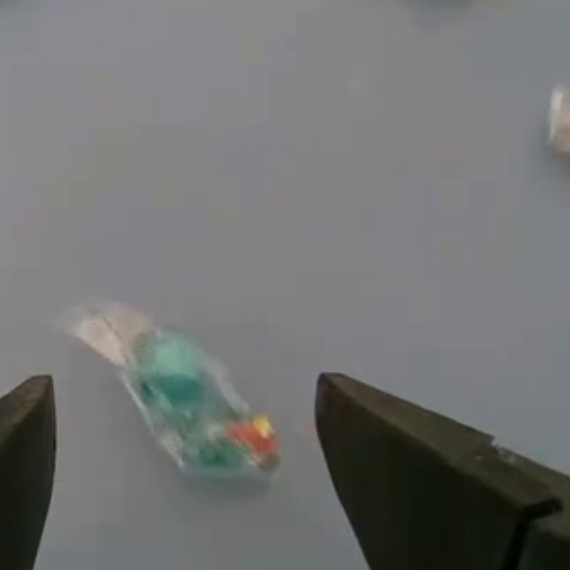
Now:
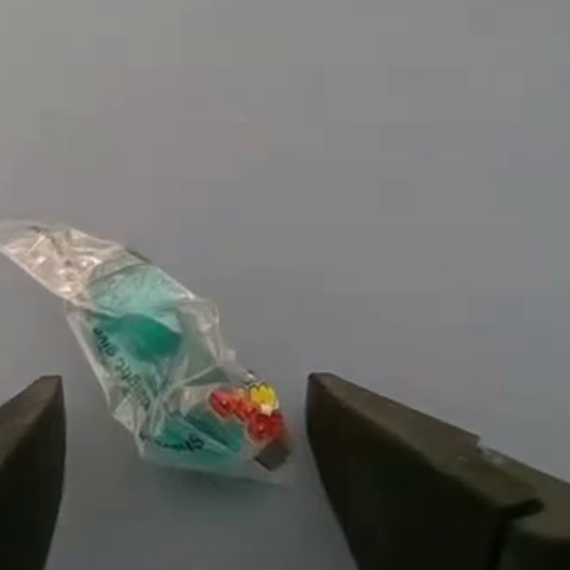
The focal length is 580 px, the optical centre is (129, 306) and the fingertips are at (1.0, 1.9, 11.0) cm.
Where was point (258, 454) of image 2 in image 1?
[261, 463]
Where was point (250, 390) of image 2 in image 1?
[252, 421]
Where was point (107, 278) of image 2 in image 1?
[146, 345]
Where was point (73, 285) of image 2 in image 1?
[125, 355]
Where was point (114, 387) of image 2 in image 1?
[156, 423]
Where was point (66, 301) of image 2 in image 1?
[122, 367]
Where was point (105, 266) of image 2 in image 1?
[143, 336]
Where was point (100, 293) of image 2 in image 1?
[143, 357]
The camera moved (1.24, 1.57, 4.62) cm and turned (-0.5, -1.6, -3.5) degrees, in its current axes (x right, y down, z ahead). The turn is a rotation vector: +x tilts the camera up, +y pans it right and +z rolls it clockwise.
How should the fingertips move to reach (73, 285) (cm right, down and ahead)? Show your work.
Match in image 1: (125, 355)
Lens distortion: small
With the camera's turn undone = (125, 355) rotated by (0.5, 1.6, 3.5) degrees = (138, 350)
Disparity in x = 138 - 73 = 65 px
Pixels from centre = 138 - 129 = 9 px
Depth = (focal length · move right - pixels from centre · move ahead) / disparity = (580 · 1.24 - 9 · 4.62) / 65 = (719.2 - 41.58) / 65 = 677.62 / 65 = 10.4 cm
Right of the camera = (x - centre x) · depth / focal length = (73 - 129) · 10.4 / 580 = -1.0 cm
Down from the camera = (y - centre y) · depth / focal length = (285 - 306) · 10.4 / 580 = -0.4 cm
Offset = (right, down, depth) - fingertips = (-1.0, -0.4, 10.4) - (1.0, 1.9, 11.0) = (-2.0, -2.3, -0.6) cm
If I closed now, would that point be between the fingertips? no
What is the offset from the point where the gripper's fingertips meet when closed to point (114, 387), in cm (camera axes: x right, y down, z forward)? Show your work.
Match in image 1: (156, 423)
Lens distortion: small
With the camera's turn undone = (156, 423) rotated by (0.5, 1.6, 3.5) degrees = (165, 420)
Disparity in x = 165 - 114 = 51 px
Pixels from centre = 165 - 129 = 36 px
Depth = (focal length · move right - pixels from centre · move ahead) / disparity = (580 · 1.24 - 36 · 4.62) / 51 = (719.2 - 166.32) / 51 = 552.88 / 51 = 10.8 cm
Right of the camera = (x - centre x) · depth / focal length = (114 - 129) · 10.8 / 580 = -0.3 cm
Down from the camera = (y - centre y) · depth / focal length = (387 - 306) · 10.8 / 580 = 1.5 cm
Offset = (right, down, depth) - fingertips = (-0.3, 1.5, 10.8) - (1.0, 1.9, 11.0) = (-1.3, -0.4, -0.2) cm
If I closed now, would that point be between the fingertips? yes
